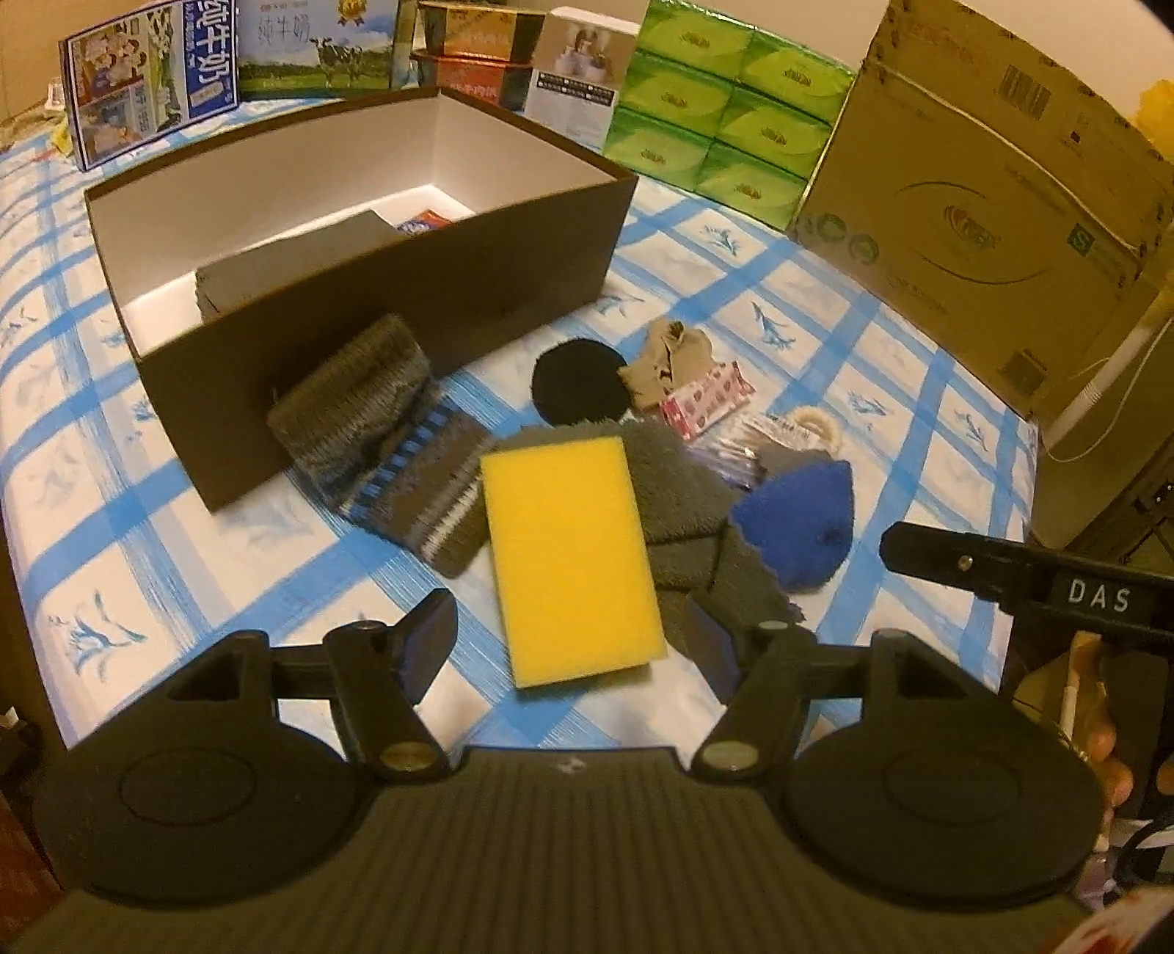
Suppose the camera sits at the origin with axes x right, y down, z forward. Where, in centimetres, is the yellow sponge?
(0.0, 4.1, 24.2)
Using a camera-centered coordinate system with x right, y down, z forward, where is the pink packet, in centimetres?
(9.5, -4.8, 37.5)
